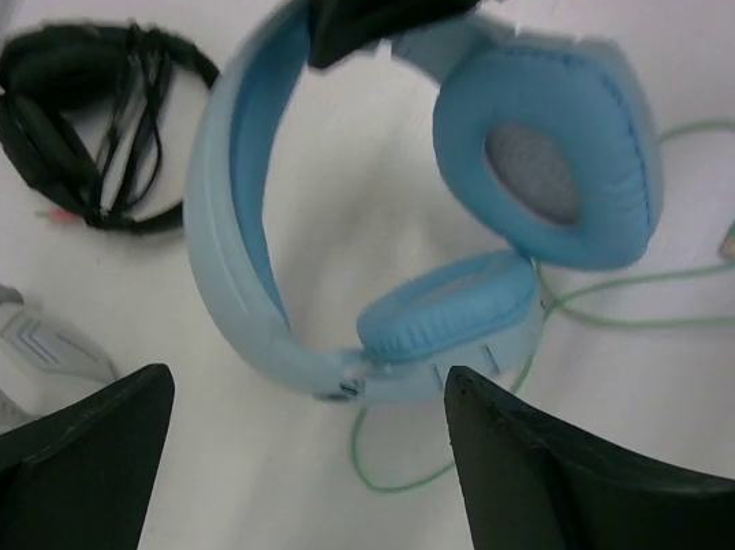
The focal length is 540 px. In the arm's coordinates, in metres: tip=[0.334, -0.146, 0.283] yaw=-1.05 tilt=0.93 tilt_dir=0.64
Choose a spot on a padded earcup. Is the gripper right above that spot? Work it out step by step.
Padded earcup: pixel (560, 98)
Spot straight below the gripper: (338, 364)
Gap right in the image ≈ 0.083 m
Gap up in the image ≈ 0.096 m
Image right, in the arm's axes = (cos(yaw), sin(yaw)) = (cos(-1.05), sin(-1.05)) = (0.498, -0.867)
Image up, in the arm's axes = (-sin(yaw), cos(yaw)) = (0.867, 0.498)
Move = gap right × image right + gap up × image up = 0.083 × (0.498, -0.867) + 0.096 × (0.867, 0.498) = (0.125, -0.024) m
Target = tip + move = (0.334, -0.146) + (0.125, -0.024) = (0.459, -0.170) m
Distance to move = √(0.125² + (-0.024)²) = 0.127 m
Lined up (within 0.02 m)? 0.127 ≥ 0.02, so no
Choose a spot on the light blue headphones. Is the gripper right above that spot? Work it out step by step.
Light blue headphones: pixel (582, 119)
Spot straight below the gripper: (338, 364)
Gap right in the image ≈ 0.091 m
Gap up in the image ≈ 0.088 m
Image right, in the arm's axes = (cos(yaw), sin(yaw)) = (cos(-1.05), sin(-1.05)) = (0.498, -0.867)
Image up, in the arm's axes = (-sin(yaw), cos(yaw)) = (0.867, 0.498)
Move = gap right × image right + gap up × image up = 0.091 × (0.498, -0.867) + 0.088 × (0.867, 0.498) = (0.122, -0.035) m
Target = tip + move = (0.334, -0.146) + (0.122, -0.035) = (0.456, -0.181) m
Distance to move = √(0.122² + (-0.035)²) = 0.127 m
Lined up (within 0.02 m)? 0.127 ≥ 0.02, so no
